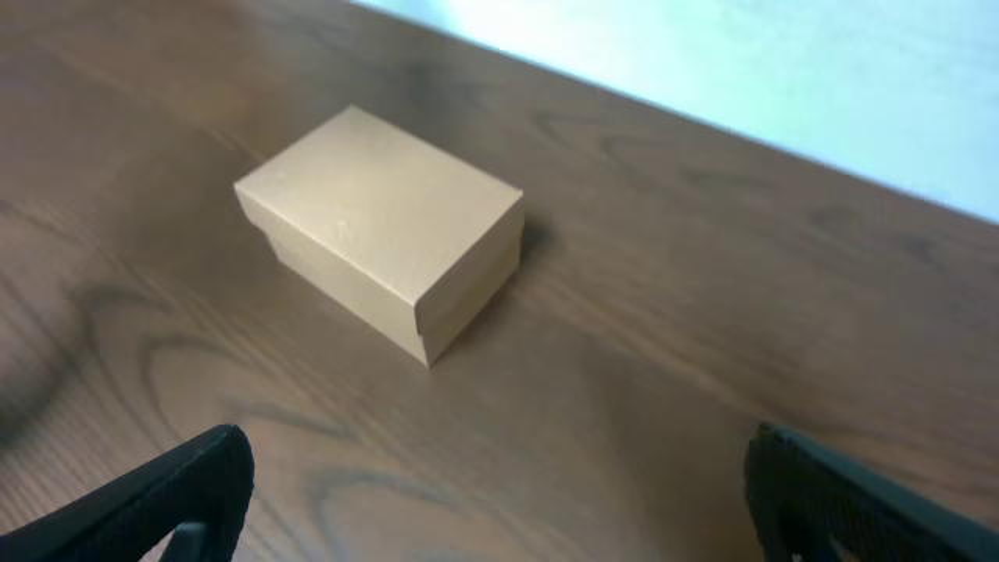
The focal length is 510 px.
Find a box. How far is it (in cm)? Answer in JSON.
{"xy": [394, 225], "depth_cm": 38.3}
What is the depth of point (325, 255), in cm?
38.5
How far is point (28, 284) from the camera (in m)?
0.473
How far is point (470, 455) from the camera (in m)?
0.384
